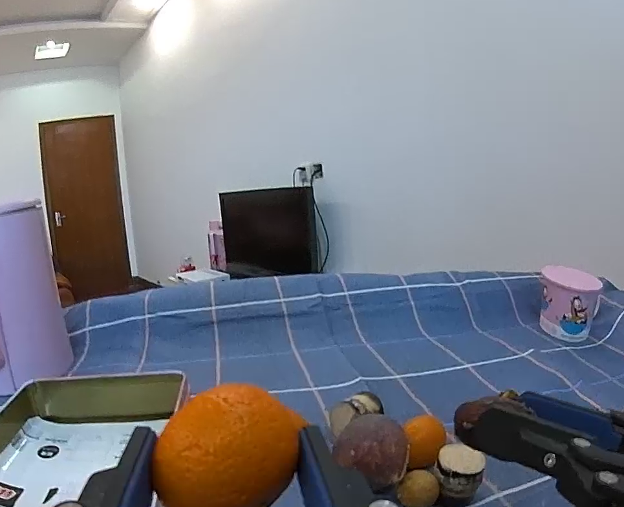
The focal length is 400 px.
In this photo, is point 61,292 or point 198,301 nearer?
point 198,301

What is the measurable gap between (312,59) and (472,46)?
84.3 cm

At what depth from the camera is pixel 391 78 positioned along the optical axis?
1511 millimetres

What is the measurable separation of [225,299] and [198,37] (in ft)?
8.97

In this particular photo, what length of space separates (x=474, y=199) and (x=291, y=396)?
1209 millimetres

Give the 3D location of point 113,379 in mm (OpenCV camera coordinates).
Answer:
(-161, 100, 281)

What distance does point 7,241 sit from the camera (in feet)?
1.06

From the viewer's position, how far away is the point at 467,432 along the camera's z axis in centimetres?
14.8

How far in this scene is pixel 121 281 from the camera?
4183mm

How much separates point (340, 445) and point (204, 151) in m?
2.76

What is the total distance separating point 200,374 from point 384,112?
145.2 cm

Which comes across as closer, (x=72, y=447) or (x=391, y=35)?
(x=72, y=447)

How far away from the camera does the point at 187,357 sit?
0.43m

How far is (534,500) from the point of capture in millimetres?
195

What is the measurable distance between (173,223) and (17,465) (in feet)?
10.75

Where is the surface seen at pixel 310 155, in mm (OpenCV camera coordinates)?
(8, -488, 1935)

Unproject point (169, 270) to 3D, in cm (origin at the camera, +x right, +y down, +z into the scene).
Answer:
(-132.8, 13.9, 353.2)

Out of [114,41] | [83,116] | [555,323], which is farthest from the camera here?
[83,116]

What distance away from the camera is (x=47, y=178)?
139.22 inches

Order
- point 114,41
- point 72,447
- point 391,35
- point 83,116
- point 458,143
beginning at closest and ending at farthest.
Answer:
point 72,447, point 458,143, point 391,35, point 114,41, point 83,116

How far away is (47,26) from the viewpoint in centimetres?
259.7

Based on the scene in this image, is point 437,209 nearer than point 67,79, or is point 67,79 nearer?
point 437,209

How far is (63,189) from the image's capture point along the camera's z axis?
3668 millimetres
